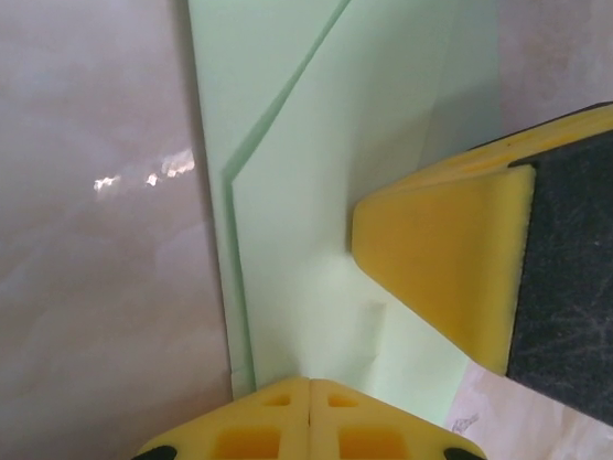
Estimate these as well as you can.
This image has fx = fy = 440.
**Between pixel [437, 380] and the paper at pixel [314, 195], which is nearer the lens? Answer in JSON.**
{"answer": "paper at pixel [314, 195]"}

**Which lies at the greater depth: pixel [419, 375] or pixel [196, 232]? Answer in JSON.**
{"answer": "pixel [419, 375]"}

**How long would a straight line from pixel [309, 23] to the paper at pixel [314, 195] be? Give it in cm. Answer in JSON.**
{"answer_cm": 3.4}

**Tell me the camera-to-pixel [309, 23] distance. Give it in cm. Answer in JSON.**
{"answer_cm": 8.7}

